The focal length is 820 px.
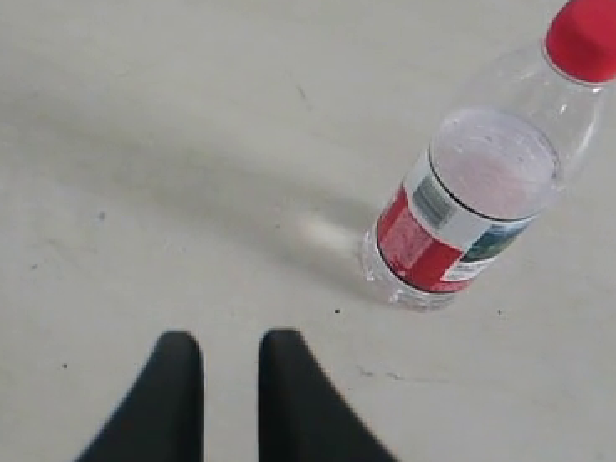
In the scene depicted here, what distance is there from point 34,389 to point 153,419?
367 millimetres

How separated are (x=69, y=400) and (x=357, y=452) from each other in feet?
1.227

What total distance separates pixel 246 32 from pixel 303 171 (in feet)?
0.391

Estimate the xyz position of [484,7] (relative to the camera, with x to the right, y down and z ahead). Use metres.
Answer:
(0.134, -0.171, 0.633)

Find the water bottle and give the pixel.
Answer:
[479,173]

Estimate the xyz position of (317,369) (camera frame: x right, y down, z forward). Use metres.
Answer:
(0.001, 0.017, 0.103)

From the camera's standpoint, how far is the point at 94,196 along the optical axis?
1.601ft

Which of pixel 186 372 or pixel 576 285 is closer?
pixel 186 372

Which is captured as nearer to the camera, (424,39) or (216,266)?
(216,266)

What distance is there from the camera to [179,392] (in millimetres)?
97

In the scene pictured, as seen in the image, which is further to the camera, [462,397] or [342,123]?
[342,123]

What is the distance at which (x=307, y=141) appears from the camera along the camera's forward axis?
1.772 ft

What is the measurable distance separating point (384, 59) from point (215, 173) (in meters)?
0.160

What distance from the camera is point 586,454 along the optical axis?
0.482m

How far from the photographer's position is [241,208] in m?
0.506

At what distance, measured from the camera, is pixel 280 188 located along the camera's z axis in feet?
1.701

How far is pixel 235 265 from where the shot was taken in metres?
0.487

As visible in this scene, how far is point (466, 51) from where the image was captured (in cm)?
60.8
